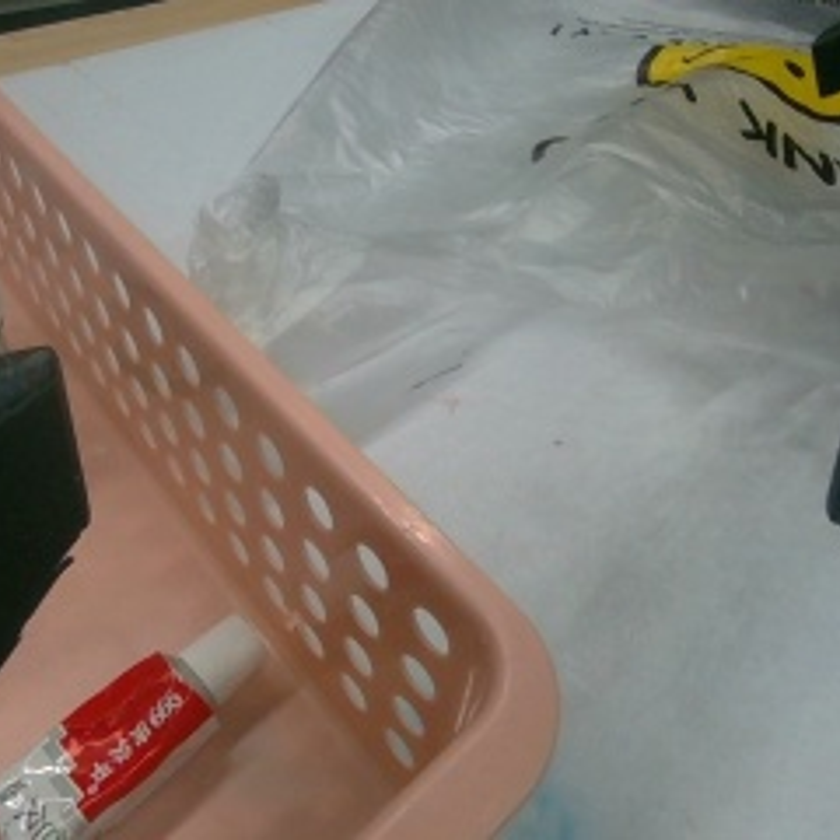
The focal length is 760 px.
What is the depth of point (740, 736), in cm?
18.4
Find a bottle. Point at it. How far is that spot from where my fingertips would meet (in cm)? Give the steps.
Where the fingertips would meet: at (454, 387), depth ≈ 10.8 cm
Bottle: at (103, 761), depth ≈ 15.0 cm
Forward = object depth − fingertip depth = 15.0 − 10.8 = 4.2 cm
Right of the fingertips ≈ -6.8 cm
Down from the fingertips ≈ 7.2 cm
Total distance = √(forward² + right² + down²) = √(4.2² + (-6.8)² + 7.2²) = 10.8 cm
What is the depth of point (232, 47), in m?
0.414
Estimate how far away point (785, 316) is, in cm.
29.4
